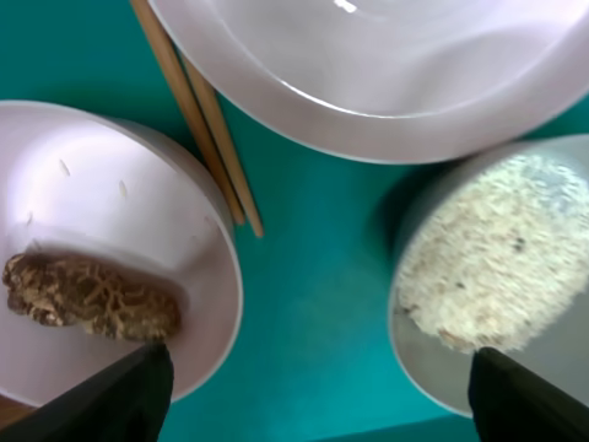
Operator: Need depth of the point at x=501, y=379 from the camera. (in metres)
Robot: 0.077 m.
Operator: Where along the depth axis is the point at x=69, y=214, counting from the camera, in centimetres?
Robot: 17.5 cm.
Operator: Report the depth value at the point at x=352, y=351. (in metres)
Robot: 0.204 m.
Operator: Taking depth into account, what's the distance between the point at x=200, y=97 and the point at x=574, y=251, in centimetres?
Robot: 17.3 cm.
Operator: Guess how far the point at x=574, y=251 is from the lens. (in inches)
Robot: 6.6 in.
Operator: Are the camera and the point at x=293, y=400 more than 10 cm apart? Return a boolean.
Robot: True
